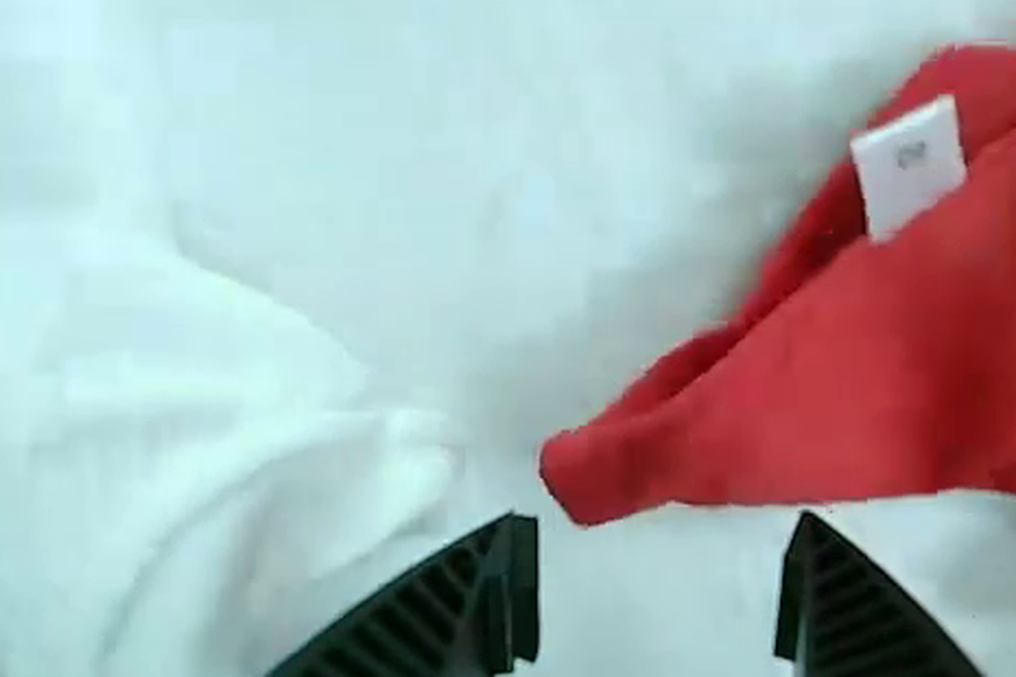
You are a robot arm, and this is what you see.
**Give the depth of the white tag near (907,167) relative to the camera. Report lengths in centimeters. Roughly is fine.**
15 centimetres

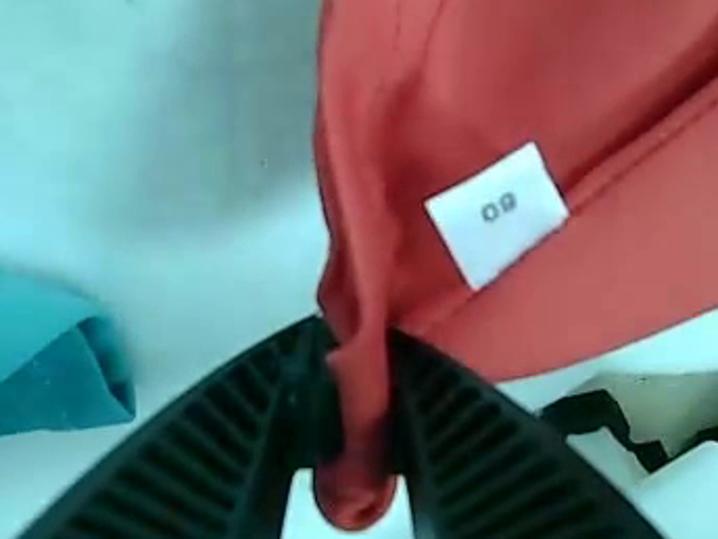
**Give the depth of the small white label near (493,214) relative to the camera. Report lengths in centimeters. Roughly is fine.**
15 centimetres

